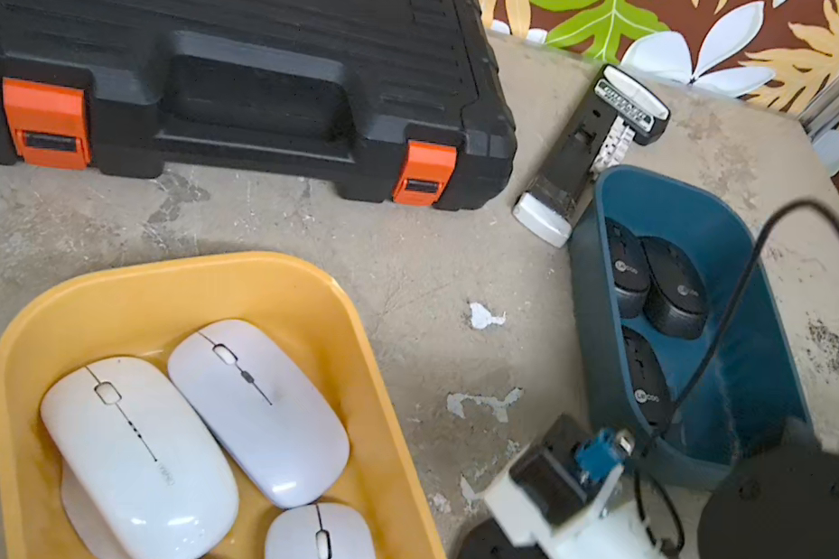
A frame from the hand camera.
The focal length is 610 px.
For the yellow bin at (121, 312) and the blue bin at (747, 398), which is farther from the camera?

The blue bin.

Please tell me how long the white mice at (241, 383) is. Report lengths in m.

Around 0.109 m.

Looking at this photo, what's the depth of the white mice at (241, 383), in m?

Around 0.331 m.

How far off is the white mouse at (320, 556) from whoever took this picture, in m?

Around 0.308 m.

